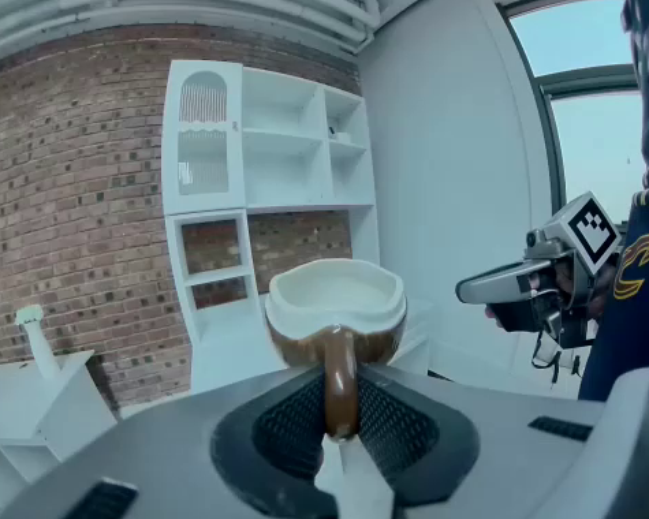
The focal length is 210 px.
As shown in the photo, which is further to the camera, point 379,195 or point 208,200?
point 379,195

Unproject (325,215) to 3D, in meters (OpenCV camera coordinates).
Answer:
(0.007, -0.298, 1.363)

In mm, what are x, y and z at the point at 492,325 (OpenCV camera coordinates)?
(941, 374, 915)

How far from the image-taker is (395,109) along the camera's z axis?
123.9 cm

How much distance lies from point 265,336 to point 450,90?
5.445 feet

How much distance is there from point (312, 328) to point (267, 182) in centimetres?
110.3

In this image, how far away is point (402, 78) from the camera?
1.139 metres

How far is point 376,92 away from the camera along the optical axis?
4.385 feet

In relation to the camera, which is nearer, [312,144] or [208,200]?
[208,200]

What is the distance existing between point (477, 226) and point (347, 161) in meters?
0.864

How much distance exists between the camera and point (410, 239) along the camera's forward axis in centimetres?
131.6

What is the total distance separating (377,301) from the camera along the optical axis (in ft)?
0.467

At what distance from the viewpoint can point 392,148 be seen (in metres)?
1.317

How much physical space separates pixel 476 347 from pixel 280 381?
1.390 m

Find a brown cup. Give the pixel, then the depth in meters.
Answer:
[335,316], 0.111 meters

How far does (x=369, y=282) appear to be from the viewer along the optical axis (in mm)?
151

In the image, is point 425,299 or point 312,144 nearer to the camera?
point 312,144

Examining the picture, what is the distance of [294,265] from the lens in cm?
127.0
